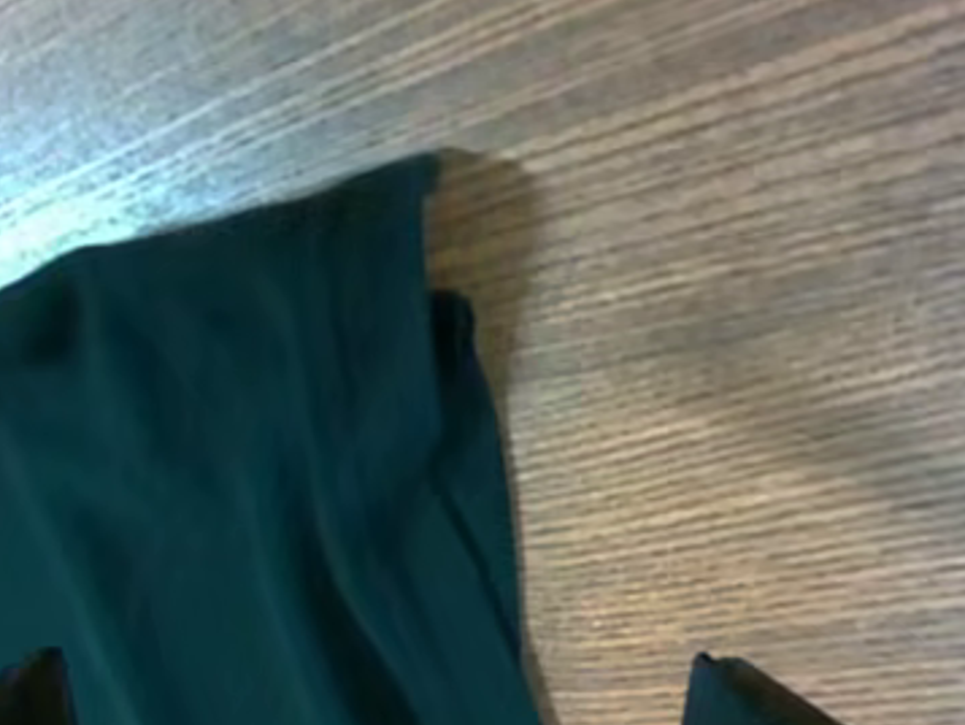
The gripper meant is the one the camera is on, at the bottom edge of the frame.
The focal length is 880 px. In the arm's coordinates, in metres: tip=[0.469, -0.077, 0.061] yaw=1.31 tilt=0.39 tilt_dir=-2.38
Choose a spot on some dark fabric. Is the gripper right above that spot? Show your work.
Dark fabric: at (158, 480)
Going straight down, the gripper lands at: (529, 479)
Offset right in the image ≈ -0.081 m
Offset up in the image ≈ -0.010 m
Image right, in the arm's axes = (cos(yaw), sin(yaw)) = (cos(1.31), sin(1.31)) = (0.258, 0.966)
Image up, in the arm's axes = (-sin(yaw), cos(yaw)) = (-0.966, 0.258)
Move = offset right × image right + offset up × image up = -0.081 × (0.258, 0.966) + (-0.010) × (-0.966, 0.258) = (-0.011, -0.081) m
New position = tip + move = (0.469, -0.077) + (-0.011, -0.081) = (0.458, -0.158) m
Length of the move = √((-0.011)² + (-0.081)²) = 0.082 m
Lined up (within 0.02 m)? 0.082 ≥ 0.02, so no
